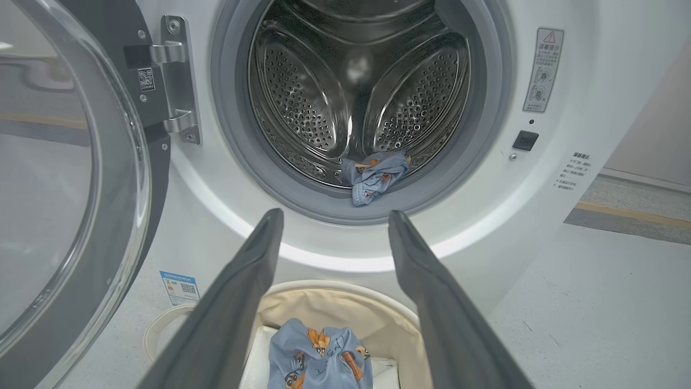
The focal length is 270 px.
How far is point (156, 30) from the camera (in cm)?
26.4
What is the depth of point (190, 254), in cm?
44.6
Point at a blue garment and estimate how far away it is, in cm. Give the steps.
Location: (365, 181)
Endpoints: (347, 183), (406, 172)
Apparent size = √((406 − 347)² + (183 − 172)²) = 60 px
Real size ≈ 9.6 cm
Distance = focal length × real size ÷ apparent size = 270 × 9.6 ÷ 60 = 43.2 cm
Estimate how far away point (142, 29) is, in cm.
22.9
